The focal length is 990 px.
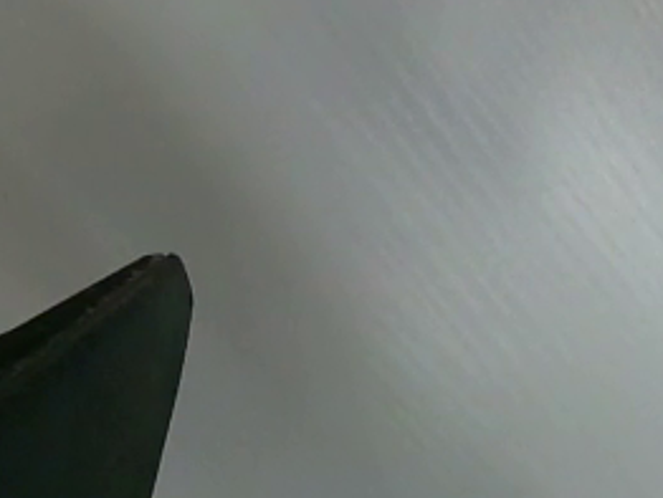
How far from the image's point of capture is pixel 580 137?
0.835ft

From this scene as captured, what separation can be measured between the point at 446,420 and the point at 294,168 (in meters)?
0.08

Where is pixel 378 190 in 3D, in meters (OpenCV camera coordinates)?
(0.013, -0.016, 0.262)

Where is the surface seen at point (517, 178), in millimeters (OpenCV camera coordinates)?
(50, -19, 259)

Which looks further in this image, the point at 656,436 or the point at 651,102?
the point at 656,436

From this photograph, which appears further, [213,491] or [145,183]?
[213,491]

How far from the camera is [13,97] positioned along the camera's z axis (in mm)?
259

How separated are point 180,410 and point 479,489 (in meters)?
0.09

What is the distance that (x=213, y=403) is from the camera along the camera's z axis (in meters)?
0.28

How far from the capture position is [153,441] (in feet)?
0.46

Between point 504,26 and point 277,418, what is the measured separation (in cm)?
12.4

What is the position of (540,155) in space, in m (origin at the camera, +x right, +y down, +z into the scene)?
(0.055, -0.025, 0.257)

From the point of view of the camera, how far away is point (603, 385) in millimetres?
276

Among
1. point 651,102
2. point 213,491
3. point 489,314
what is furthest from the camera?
point 213,491

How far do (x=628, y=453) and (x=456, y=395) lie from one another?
0.05 meters

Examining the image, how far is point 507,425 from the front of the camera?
28.1 cm

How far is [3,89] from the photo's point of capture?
258 millimetres

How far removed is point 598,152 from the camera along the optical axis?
0.838 feet

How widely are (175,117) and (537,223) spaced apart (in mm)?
99

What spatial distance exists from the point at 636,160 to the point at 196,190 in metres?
0.12

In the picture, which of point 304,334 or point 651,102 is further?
point 304,334

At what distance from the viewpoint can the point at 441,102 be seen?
254mm

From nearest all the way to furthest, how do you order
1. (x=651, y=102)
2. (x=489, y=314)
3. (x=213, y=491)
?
(x=651, y=102) → (x=489, y=314) → (x=213, y=491)
